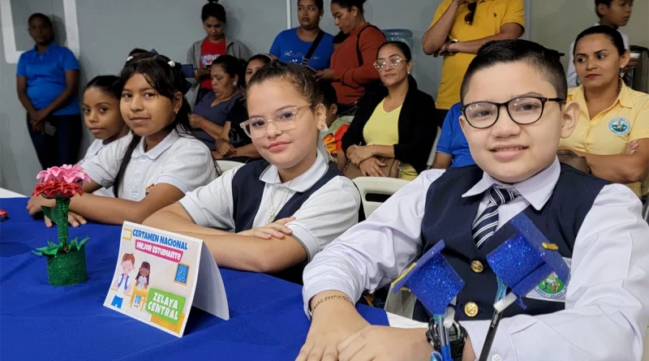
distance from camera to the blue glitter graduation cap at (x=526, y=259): 86.5 centimeters.
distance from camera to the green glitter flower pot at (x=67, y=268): 138.8 centimeters.
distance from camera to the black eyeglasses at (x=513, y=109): 123.8 centimeters.
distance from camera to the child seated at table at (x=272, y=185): 170.1 centimeters.
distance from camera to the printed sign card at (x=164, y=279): 122.9 centimeters.
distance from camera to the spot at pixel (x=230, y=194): 176.1 centimeters.
